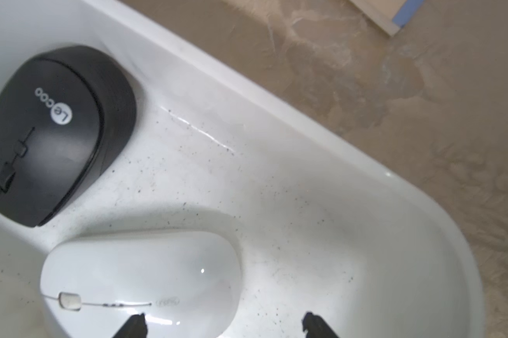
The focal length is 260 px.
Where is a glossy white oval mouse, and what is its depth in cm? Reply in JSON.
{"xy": [169, 275], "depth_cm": 13.1}
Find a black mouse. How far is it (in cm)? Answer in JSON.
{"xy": [57, 128], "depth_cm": 12.9}
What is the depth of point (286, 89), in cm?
16.0
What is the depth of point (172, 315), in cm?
13.1
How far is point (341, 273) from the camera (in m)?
0.16
